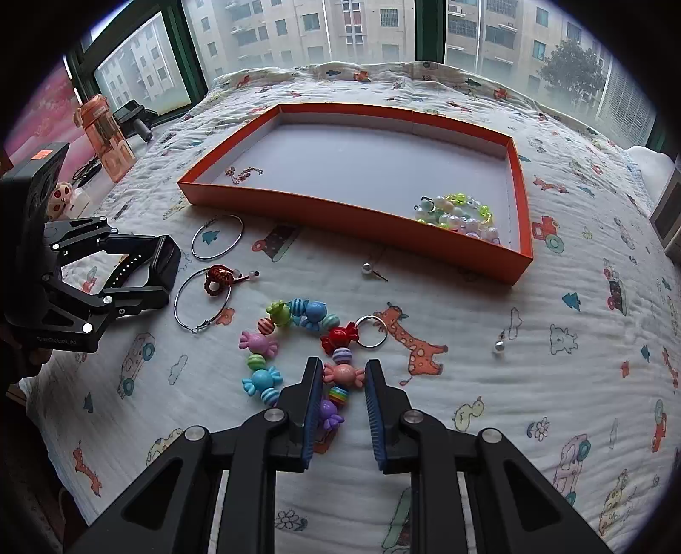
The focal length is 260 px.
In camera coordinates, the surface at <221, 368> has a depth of one hundred thirty-seven millimetres.
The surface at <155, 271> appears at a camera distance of one hundred fifty-four millimetres.
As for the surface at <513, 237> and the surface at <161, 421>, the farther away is the surface at <513, 237>.
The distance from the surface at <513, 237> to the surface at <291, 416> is one hundred eighty-five millimetres.
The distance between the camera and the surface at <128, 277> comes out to one hundred eighty-eight millimetres.
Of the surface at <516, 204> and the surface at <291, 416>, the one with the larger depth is the surface at <516, 204>.
